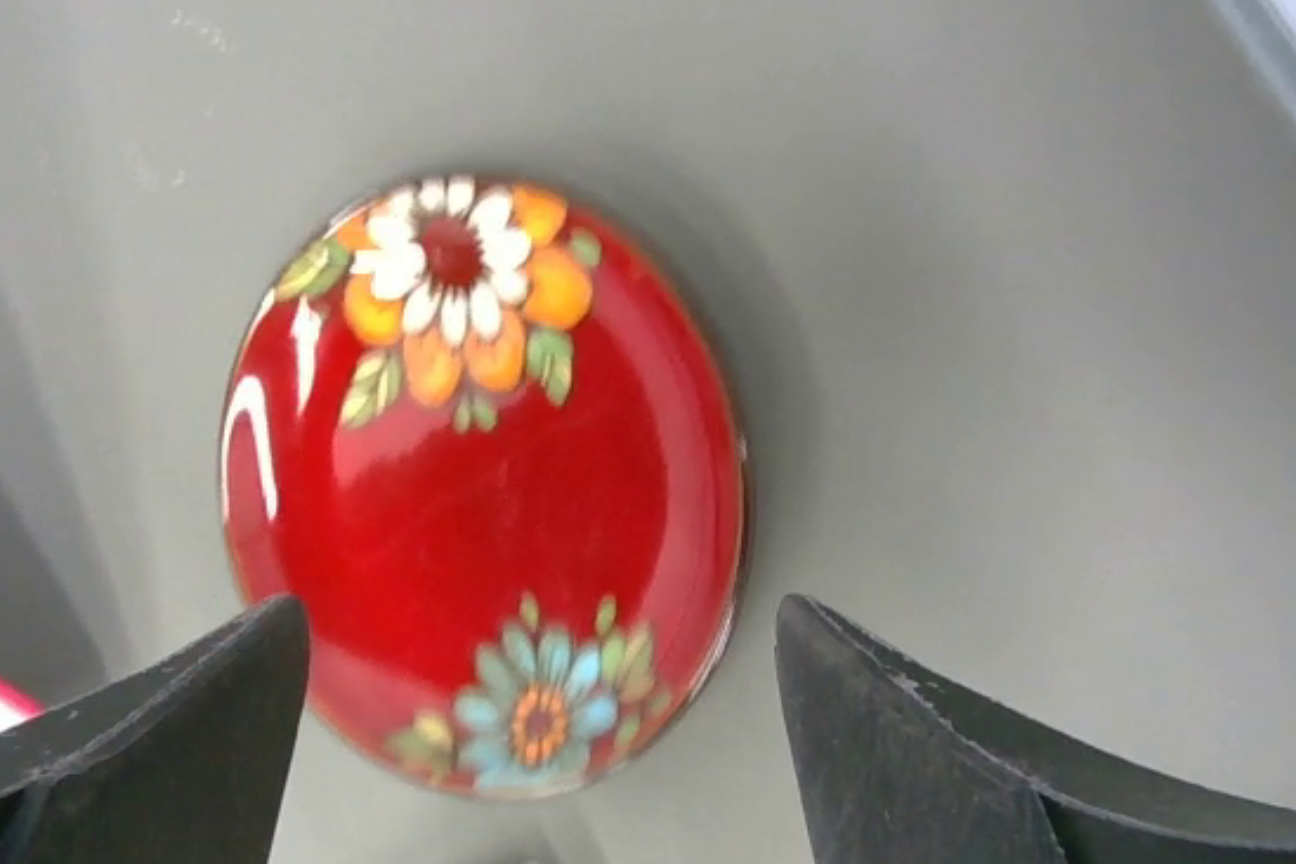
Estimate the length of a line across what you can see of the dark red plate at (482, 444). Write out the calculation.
Actual size: about 15.3 cm
Edges: (330, 225), (641, 749)
Size in pixels = sqrt((641 - 330)^2 + (749 - 225)^2) = 609 px
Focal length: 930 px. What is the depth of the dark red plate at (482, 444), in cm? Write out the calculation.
Depth = focal length * actual size / size in pixels = 930 * 15.3 / 609 = 23.4 cm
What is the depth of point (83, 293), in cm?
31.8
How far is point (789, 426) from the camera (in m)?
0.21
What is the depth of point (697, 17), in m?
0.22
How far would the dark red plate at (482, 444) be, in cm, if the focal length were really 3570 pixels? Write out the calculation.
Depth = focal length * actual size / size in pixels = 3570 * 15.3 / 609 = 89.7 cm
